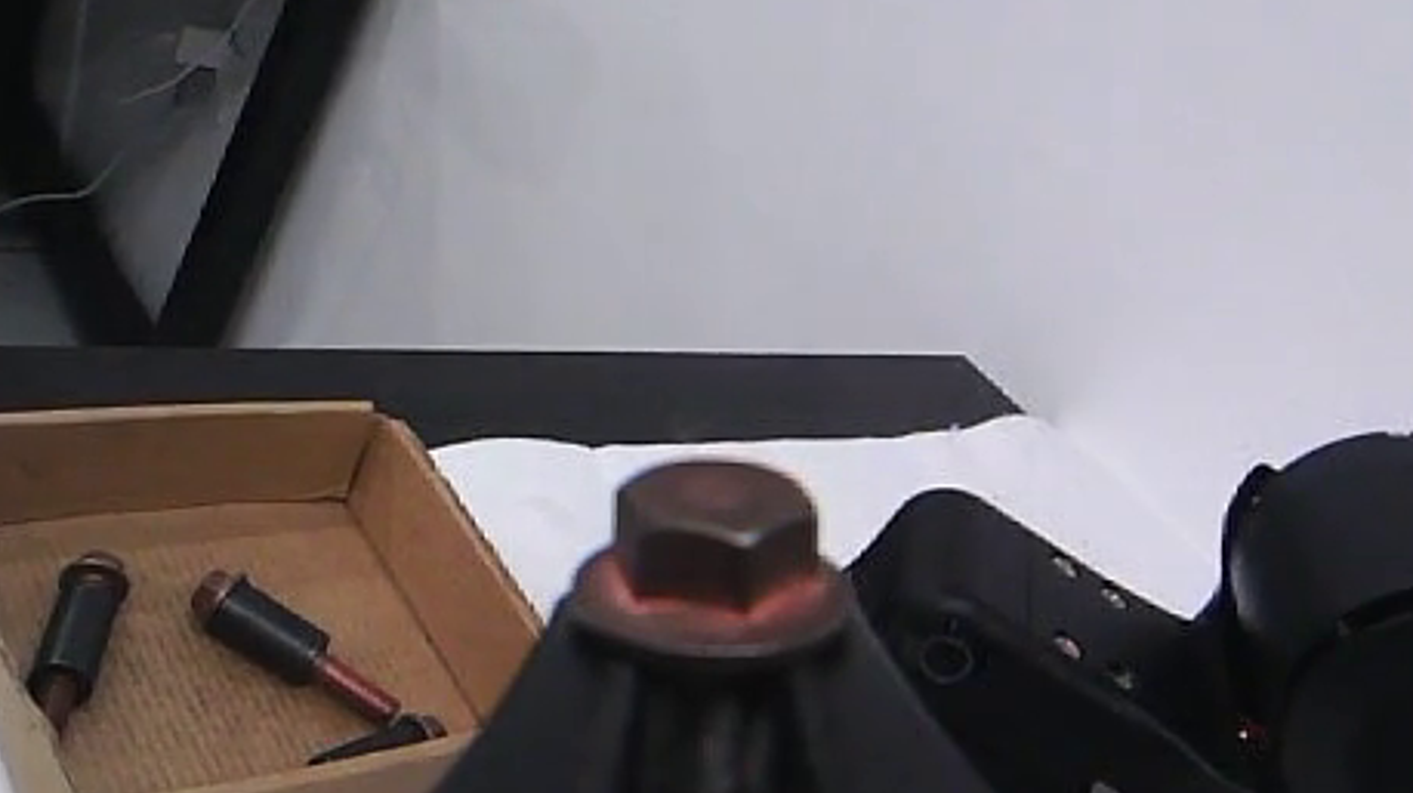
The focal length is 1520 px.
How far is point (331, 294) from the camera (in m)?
1.436
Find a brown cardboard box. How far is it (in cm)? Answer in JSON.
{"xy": [356, 535], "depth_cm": 55.7}
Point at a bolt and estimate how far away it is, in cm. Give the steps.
Location: (720, 535)
Edge pixels: (615, 536), (816, 536)
Apparent size = 816 − 615 = 201 px
Real size ≈ 1.3 cm
Depth = focal length × real size / apparent size = 1520 × 1.3 / 201 = 9.8 cm
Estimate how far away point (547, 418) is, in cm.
67.6
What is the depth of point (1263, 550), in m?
0.275
